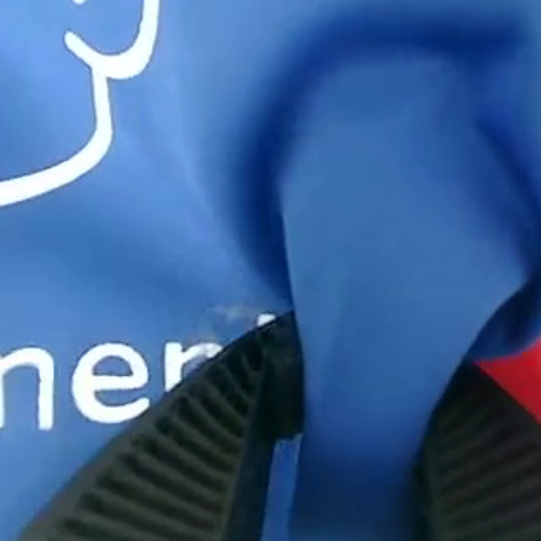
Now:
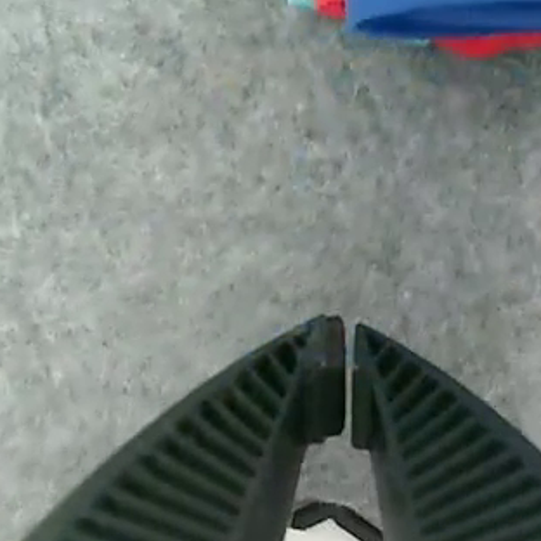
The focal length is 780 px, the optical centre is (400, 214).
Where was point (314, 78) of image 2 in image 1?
out of view
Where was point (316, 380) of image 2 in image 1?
on the gripper
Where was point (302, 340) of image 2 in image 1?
on the gripper
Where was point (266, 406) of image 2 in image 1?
on the gripper
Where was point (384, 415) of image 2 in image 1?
on the gripper
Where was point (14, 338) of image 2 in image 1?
out of view
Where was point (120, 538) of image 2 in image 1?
on the gripper
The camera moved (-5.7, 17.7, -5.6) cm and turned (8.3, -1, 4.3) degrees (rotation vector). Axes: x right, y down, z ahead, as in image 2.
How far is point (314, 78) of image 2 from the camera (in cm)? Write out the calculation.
Match in image 1: out of view, so can't triangulate
Depth by eye ≈ 24.2 cm
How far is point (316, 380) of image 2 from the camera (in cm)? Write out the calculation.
Match in image 1: it moves with the camera, so can't triangulate
Depth by eye ≈ 12.2 cm
